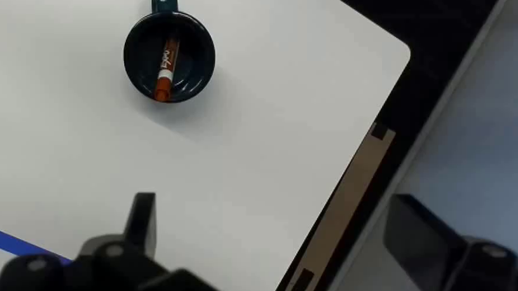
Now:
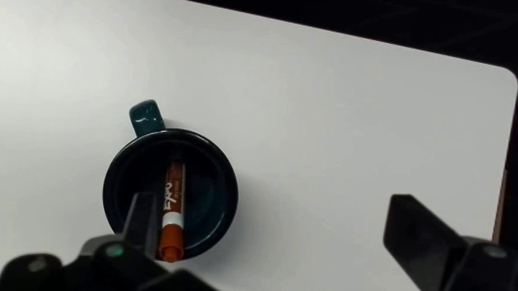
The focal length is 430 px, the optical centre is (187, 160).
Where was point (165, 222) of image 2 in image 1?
[160, 75]
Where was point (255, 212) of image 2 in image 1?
[214, 91]
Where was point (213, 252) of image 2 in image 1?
[178, 110]
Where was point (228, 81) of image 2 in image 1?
out of view
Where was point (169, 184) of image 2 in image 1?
[167, 51]
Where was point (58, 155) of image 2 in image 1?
[84, 6]
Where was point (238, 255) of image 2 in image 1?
[194, 117]
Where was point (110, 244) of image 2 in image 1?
on the gripper
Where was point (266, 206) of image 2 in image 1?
[223, 89]
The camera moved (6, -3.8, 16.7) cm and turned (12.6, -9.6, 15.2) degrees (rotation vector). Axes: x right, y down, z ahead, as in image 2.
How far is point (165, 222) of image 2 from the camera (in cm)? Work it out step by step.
Same point in image 1: (160, 75)
Lens distortion: small
With the camera's turn undone = (160, 75) rotated by (-12.6, 9.6, -15.2) degrees = (223, 170)
Shift in x = 223 - 165 = 58 px
Pixels from centre = 223 - 187 = 36 px
Depth = (focal length * move right - pixels from centre * move ahead) / shift = (430 * 6 - 36 * 16.7) / 58 = (2580 - 601.2) / 58 = 1978.8 / 58 = 34.1 cm
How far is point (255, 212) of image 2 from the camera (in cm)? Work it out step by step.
Same point in image 1: (214, 91)
Lens distortion: small
With the camera's turn undone = (214, 91) rotated by (-12.6, 9.6, -15.2) degrees = (280, 170)
Shift in y = 170 - 212 = -42 px
Pixels from centre = 170 - 160 = 10 px
Depth = (focal length * move down - pixels from centre * move ahead) / shift = (430 * (-3.8) - 10 * 16.7) / (-42) = (-1634 - 167) / (-42) = -1801 / (-42) = 42.9 cm
